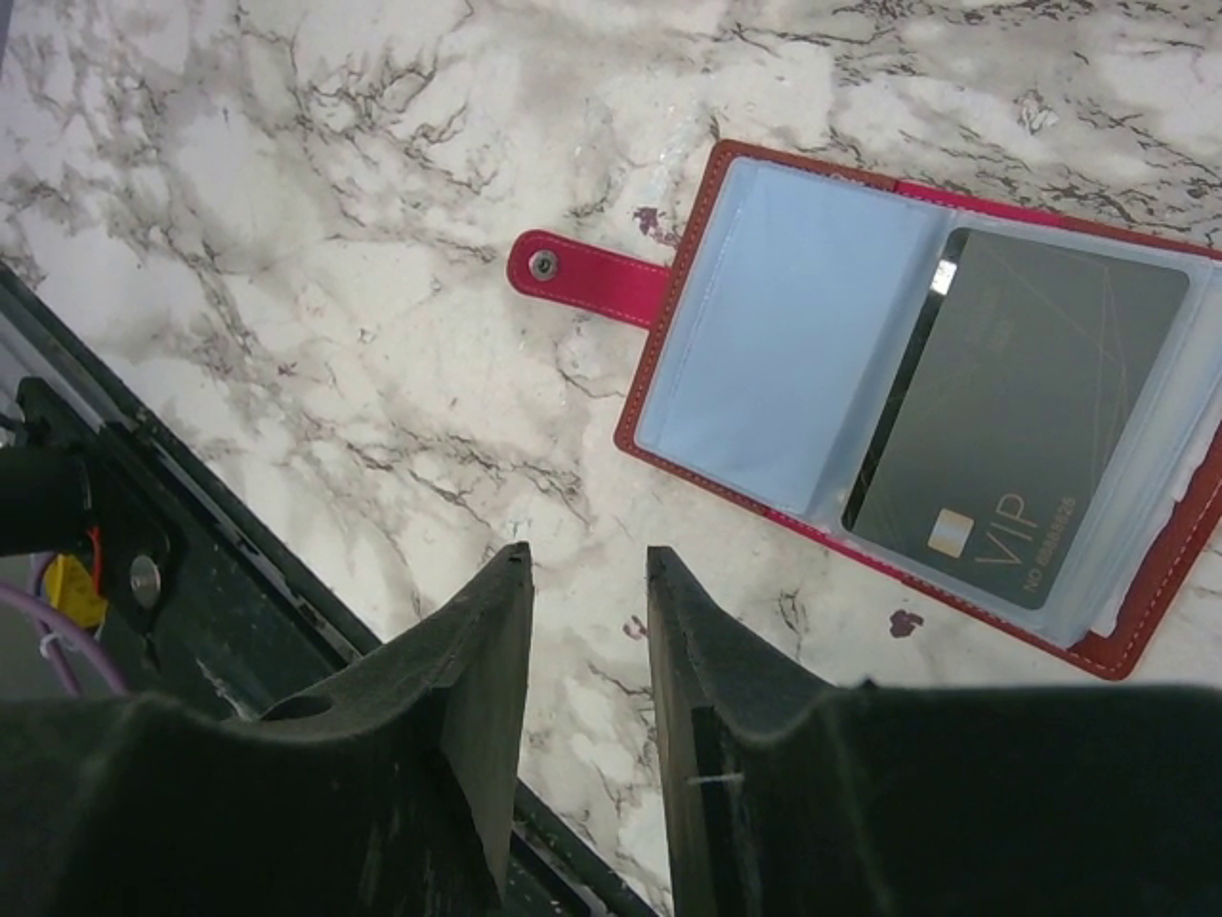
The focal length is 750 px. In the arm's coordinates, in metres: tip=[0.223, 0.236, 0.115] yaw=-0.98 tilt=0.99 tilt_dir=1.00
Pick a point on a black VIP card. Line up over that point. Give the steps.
Black VIP card: at (1037, 339)
Spot straight below the gripper: (766, 525)
Error right in the image ≈ 0.076 m
Error up in the image ≈ 0.049 m
Image right, in the arm's axes = (cos(yaw), sin(yaw)) = (cos(-0.98), sin(-0.98)) = (0.557, -0.830)
Image up, in the arm's axes = (-sin(yaw), cos(yaw)) = (0.830, 0.557)
Move = error right × image right + error up × image up = 0.076 × (0.557, -0.830) + 0.049 × (0.830, 0.557) = (0.083, -0.036) m
Target = tip + move = (0.223, 0.236) + (0.083, -0.036) = (0.306, 0.200) m
Distance to move = √(0.083² + (-0.036)²) = 0.090 m
Lined up before moving (within 0.02 m)? 0.090 ≥ 0.02, so no
